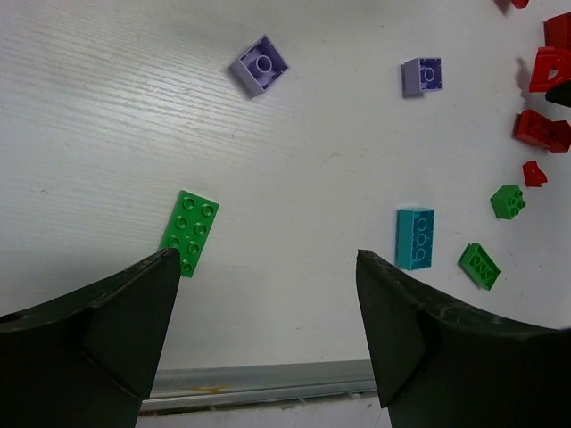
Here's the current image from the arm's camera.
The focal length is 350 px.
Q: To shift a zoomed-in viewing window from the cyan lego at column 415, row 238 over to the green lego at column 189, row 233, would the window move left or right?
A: Left.
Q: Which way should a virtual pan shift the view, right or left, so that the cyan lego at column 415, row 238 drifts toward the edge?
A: Left.
